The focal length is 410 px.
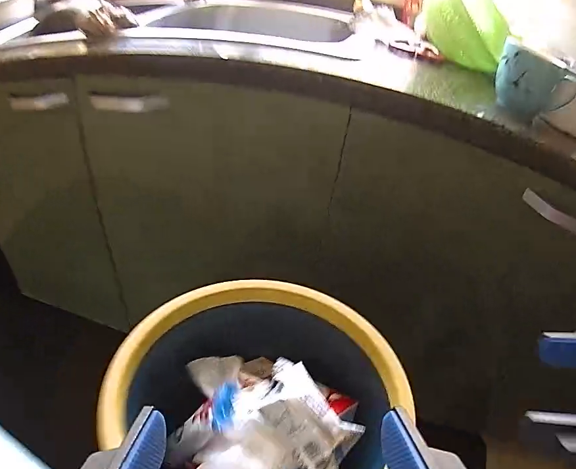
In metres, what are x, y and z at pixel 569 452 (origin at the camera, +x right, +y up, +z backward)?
(0.119, -0.082, -0.119)

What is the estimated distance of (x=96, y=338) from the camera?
95.5 centimetres

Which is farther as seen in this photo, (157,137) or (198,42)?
(157,137)

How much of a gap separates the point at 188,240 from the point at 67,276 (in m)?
0.41

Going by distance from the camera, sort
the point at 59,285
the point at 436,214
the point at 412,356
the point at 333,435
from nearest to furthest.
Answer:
the point at 333,435 → the point at 436,214 → the point at 412,356 → the point at 59,285

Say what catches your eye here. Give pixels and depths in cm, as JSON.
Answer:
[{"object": "packet", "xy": [269, 416], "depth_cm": 28.0}]

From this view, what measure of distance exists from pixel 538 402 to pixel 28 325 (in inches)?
51.70

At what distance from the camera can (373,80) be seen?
0.43m

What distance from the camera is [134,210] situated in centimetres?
65.9

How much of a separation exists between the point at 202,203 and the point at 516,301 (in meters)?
0.51

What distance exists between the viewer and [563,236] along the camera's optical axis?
46.2 cm

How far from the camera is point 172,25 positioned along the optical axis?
70.5cm

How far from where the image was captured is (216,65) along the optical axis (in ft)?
1.52

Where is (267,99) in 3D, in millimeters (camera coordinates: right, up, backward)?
(-24, 167, -479)

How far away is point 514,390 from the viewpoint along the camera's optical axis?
682 mm

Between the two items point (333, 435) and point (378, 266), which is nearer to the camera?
point (333, 435)

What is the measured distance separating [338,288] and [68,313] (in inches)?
31.28

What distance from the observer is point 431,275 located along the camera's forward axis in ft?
1.89
